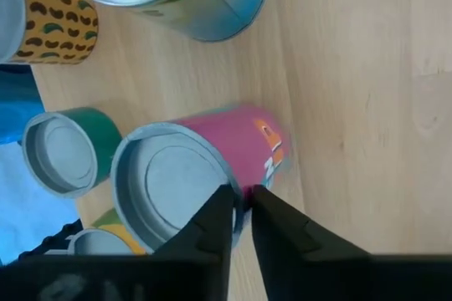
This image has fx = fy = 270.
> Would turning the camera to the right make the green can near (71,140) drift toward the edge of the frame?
yes
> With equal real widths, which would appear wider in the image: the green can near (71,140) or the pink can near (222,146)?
the pink can
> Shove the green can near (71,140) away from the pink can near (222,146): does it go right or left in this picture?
left
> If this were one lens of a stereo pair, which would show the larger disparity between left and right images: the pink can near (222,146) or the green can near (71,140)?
the pink can
